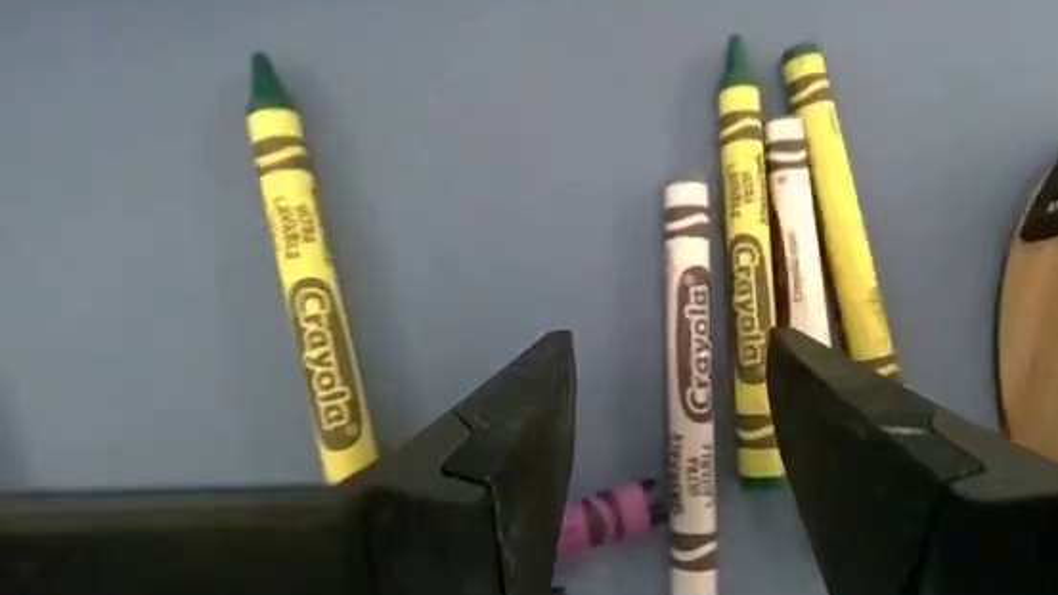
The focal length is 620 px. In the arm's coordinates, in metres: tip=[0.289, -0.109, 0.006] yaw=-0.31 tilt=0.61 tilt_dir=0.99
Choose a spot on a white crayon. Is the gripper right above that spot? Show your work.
White crayon: pixel (687, 360)
Spot straight below the gripper: (658, 372)
Error right in the image ≈ 0.004 m
Error up in the image ≈ 0.002 m
Image right, in the arm's axes = (cos(yaw), sin(yaw)) = (cos(-0.31), sin(-0.31)) = (0.952, -0.305)
Image up, in the arm's axes = (-sin(yaw), cos(yaw)) = (0.305, 0.952)
Move = error right × image right + error up × image up = 0.004 × (0.952, -0.305) + 0.002 × (0.305, 0.952) = (0.004, 0.001) m
Goal = tip + move = (0.289, -0.109) + (0.004, 0.001) = (0.293, -0.108) m
Length of the move = √(0.004² + 0.001²) = 0.004 m
Lined up (within 0.02 m)? 0.004 < 0.02, so yes
